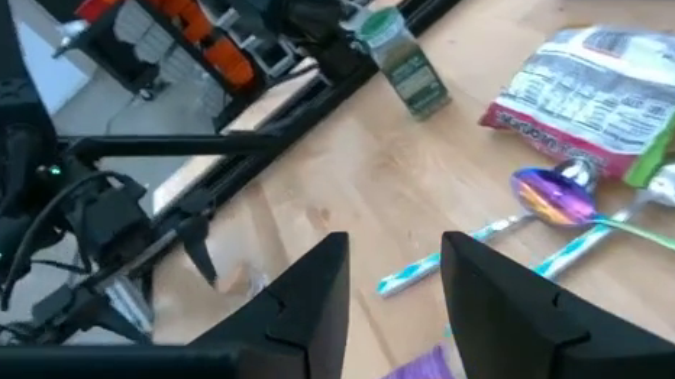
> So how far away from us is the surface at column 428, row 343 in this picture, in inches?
12.7 inches.
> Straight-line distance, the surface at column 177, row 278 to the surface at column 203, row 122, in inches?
107.7 inches.
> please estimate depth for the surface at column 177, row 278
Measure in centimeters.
56.7 centimeters.
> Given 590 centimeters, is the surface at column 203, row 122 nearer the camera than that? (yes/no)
Yes.
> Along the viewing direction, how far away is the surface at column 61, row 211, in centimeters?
41.5 centimeters.
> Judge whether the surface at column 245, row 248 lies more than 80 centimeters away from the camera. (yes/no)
No.
